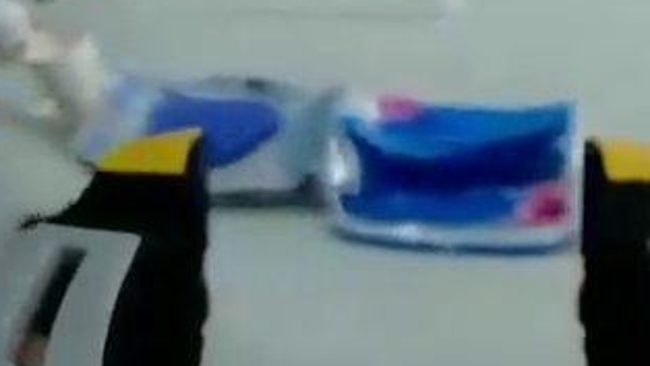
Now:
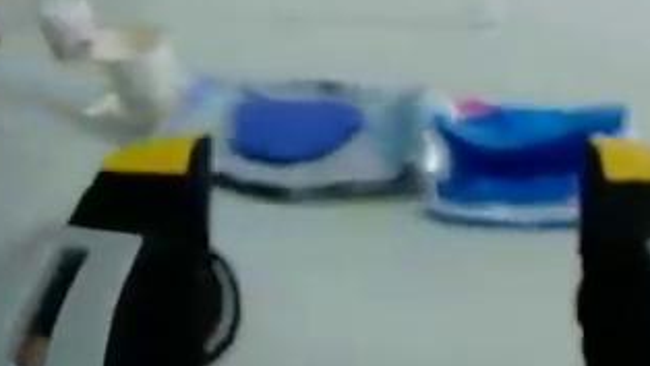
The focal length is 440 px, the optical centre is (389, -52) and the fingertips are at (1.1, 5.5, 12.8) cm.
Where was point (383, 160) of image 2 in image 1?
[289, 168]
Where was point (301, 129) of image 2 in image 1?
[221, 131]
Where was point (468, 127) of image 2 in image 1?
[385, 132]
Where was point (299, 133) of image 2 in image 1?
[218, 135]
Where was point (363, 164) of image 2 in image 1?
[270, 171]
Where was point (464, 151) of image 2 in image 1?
[376, 160]
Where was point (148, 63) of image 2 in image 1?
[73, 64]
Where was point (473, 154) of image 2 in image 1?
[386, 163]
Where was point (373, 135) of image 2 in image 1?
[286, 139]
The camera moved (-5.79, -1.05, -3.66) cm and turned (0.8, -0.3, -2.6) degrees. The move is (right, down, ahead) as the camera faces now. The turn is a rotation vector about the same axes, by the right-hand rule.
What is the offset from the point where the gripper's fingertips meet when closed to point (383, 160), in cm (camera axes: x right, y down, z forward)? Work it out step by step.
Match in image 1: (289, 168)
Lens distortion: too large to triangulate
Depth by eye ≈ 26.9 cm
Right of the camera ≈ -0.4 cm
Down from the camera ≈ 14.1 cm
From the fingertips = (right, down, depth) - fingertips = (-0.4, 14.1, 26.9) - (1.1, 5.5, 12.8) = (-1.5, 8.6, 14.1) cm
Between the fingers? no
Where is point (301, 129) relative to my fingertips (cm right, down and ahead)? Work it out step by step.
Match in image 1: (221, 131)
Lens distortion: too large to triangulate
Depth by eye ≈ 30.7 cm
Right of the camera ≈ -6.6 cm
Down from the camera ≈ 13.7 cm
From the fingertips = (right, down, depth) - fingertips = (-6.6, 13.7, 30.7) - (1.1, 5.5, 12.8) = (-7.7, 8.2, 17.9) cm
Between the fingers? no
